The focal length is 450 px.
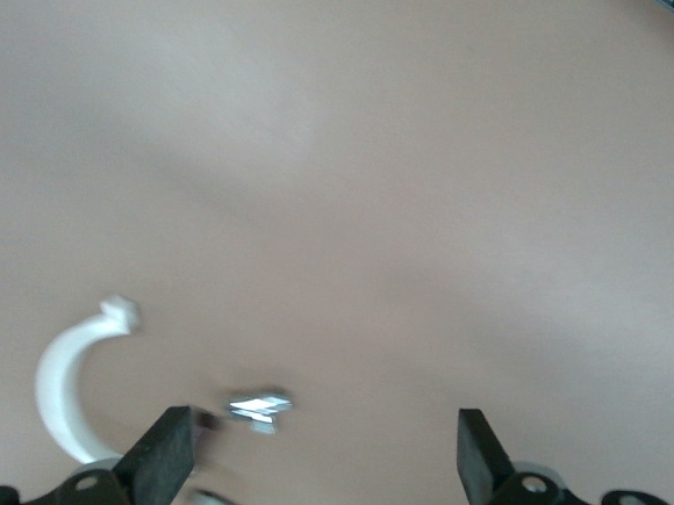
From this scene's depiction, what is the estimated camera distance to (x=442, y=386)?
0.440 m

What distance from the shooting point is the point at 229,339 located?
0.450 meters

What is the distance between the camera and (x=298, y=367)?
44.9 centimetres

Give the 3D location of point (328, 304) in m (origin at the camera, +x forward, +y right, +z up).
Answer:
(0.438, -0.008, -0.051)

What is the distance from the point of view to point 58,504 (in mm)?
99

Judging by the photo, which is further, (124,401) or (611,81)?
(124,401)

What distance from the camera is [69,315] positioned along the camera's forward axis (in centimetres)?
45.9

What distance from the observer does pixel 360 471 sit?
0.459 metres

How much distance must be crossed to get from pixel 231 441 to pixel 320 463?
0.094m

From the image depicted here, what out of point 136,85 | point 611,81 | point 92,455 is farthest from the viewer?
point 92,455

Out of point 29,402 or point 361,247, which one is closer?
point 361,247

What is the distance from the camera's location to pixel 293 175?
0.424m

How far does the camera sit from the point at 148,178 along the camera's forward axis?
43.5 cm

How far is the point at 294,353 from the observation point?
447 millimetres

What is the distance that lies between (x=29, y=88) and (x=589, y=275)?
1.820 feet

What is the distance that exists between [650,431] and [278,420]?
1.226 feet

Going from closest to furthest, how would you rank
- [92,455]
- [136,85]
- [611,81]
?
1. [611,81]
2. [136,85]
3. [92,455]

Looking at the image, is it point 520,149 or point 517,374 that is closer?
point 520,149

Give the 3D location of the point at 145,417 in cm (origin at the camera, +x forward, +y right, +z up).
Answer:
(46.8, -19.9, -17.2)

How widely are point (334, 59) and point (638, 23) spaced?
0.265 metres

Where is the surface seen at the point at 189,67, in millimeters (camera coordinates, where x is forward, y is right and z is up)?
(418, -134, 169)

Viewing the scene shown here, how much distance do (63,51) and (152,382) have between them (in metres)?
0.327

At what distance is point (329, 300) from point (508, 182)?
0.200m
